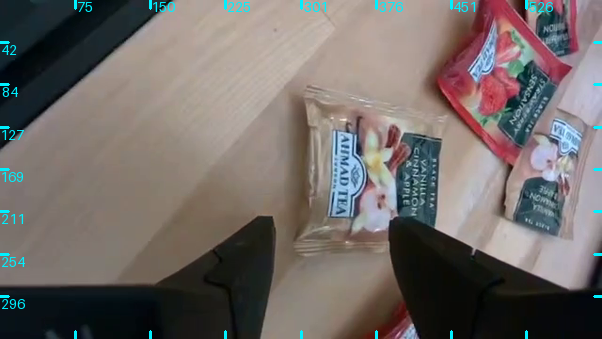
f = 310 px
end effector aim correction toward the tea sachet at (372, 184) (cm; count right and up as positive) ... [+2.0, +0.4]
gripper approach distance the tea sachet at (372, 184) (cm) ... 2.7
